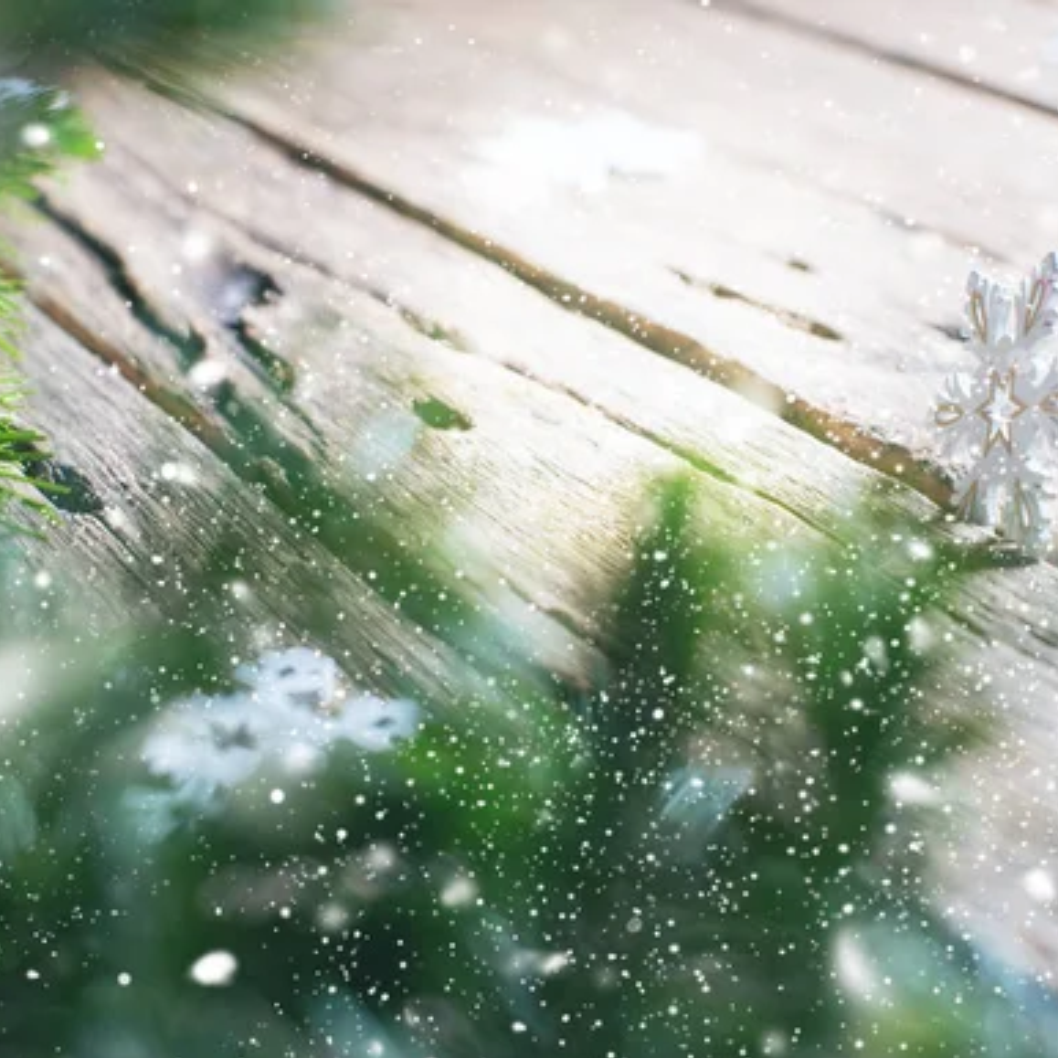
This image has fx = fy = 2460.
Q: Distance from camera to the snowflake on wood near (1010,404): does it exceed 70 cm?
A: Nope
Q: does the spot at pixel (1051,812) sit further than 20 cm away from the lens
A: Yep
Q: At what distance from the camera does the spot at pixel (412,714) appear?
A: 32.8 cm
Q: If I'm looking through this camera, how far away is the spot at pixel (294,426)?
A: 37.0 cm
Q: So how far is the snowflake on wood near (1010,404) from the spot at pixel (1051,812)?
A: 5.7 cm
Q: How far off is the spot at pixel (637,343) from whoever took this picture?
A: 38.5 cm
